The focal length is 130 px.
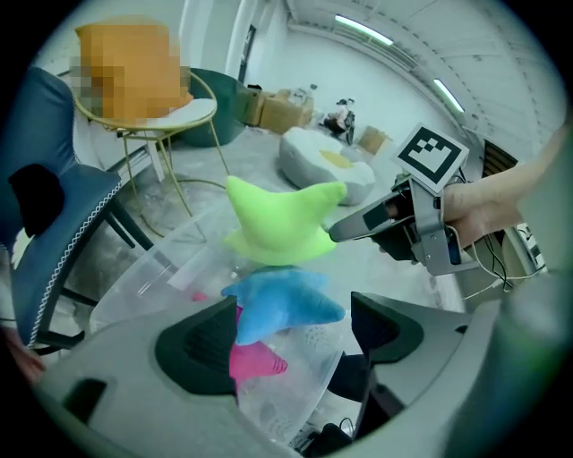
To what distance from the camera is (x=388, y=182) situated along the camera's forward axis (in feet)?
5.75

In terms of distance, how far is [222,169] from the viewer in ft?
2.91

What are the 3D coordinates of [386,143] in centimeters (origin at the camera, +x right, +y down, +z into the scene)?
(171.4, -154.8, 186.9)

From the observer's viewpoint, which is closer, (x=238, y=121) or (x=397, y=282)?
(x=397, y=282)

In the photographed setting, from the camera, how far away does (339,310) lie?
0.26 meters

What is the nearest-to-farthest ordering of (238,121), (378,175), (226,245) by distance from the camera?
1. (226,245)
2. (238,121)
3. (378,175)

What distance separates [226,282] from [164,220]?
1.537 ft

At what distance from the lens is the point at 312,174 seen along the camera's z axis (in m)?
0.82

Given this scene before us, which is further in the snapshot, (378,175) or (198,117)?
(378,175)

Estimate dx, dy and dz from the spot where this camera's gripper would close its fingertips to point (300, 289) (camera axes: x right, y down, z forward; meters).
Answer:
(0.017, 0.091, 0.203)

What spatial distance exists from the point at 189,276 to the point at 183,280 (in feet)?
0.07

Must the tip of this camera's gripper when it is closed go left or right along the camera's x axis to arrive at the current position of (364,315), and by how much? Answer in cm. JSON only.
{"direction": "right", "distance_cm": 3.3}

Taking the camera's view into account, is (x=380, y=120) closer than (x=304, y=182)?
No

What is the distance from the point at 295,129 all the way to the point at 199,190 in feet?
3.06

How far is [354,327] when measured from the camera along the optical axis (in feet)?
0.23

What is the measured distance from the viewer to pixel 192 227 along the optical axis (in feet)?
0.93

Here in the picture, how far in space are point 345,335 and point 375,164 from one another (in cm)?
270.3

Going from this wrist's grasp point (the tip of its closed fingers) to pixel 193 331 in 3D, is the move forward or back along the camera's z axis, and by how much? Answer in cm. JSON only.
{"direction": "back", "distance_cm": 6.9}

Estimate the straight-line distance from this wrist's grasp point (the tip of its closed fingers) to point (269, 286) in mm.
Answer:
230

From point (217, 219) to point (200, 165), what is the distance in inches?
33.20

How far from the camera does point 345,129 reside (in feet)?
8.60

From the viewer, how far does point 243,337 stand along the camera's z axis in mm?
219

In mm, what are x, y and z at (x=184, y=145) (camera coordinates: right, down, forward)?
(-1012, -818, 981)

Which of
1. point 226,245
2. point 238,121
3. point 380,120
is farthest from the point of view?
point 380,120

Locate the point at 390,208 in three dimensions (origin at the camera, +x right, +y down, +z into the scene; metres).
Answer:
(0.103, -0.022, 0.120)

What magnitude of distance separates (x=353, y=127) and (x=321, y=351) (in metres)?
3.86

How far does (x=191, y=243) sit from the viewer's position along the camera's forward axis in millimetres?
298
